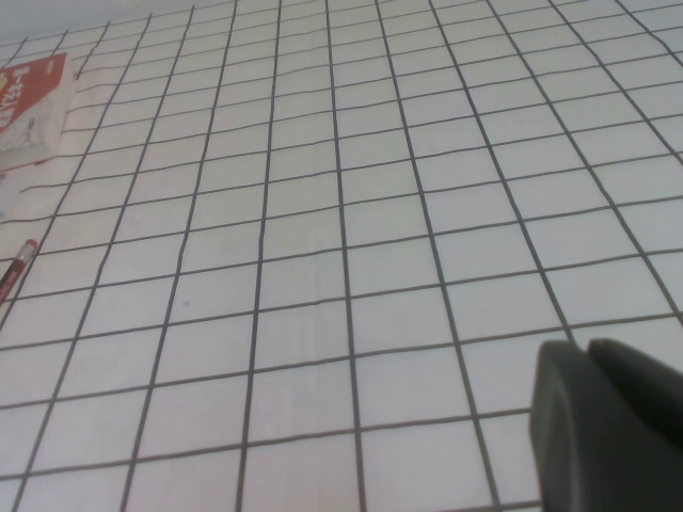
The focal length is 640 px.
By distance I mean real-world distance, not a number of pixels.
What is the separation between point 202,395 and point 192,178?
18.9 centimetres

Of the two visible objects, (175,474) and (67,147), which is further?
(67,147)

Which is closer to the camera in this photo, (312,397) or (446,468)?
(446,468)

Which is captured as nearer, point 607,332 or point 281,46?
point 607,332

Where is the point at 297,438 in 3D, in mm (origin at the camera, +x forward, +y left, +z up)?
(268, 15, -73)

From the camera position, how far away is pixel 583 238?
1.070ft

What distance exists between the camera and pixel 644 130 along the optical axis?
38.6 cm

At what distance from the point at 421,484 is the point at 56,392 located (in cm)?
18.3

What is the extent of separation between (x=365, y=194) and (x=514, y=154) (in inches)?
3.69

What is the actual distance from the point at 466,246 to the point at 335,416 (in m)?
0.120

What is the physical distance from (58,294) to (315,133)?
19.8 cm

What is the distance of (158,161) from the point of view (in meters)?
0.462

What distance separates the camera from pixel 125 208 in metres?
0.425

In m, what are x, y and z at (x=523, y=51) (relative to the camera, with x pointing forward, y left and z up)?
(0.486, -0.142, 0.159)

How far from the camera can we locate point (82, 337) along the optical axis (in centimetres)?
34.0

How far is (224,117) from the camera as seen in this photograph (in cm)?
49.4

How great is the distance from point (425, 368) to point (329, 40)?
1.228 ft

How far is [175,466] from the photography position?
0.269m

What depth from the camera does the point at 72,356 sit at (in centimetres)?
33.0

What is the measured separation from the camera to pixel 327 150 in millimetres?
434

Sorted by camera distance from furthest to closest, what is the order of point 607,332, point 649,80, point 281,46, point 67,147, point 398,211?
point 281,46, point 67,147, point 649,80, point 398,211, point 607,332

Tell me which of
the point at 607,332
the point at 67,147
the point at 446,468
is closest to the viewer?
the point at 446,468

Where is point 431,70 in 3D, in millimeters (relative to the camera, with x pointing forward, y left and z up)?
(489, -75, 146)
